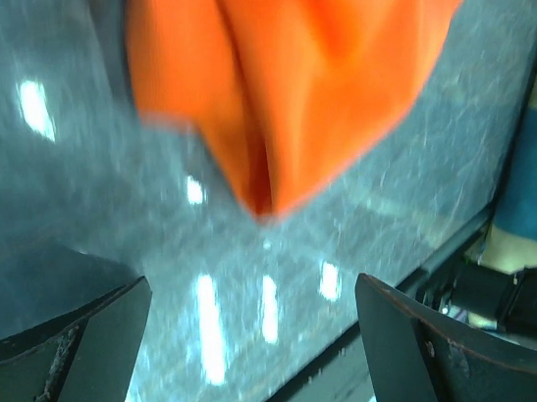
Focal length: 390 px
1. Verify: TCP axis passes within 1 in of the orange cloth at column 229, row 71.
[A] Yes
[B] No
B
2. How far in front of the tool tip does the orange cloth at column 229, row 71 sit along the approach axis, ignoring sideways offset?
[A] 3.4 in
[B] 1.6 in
B
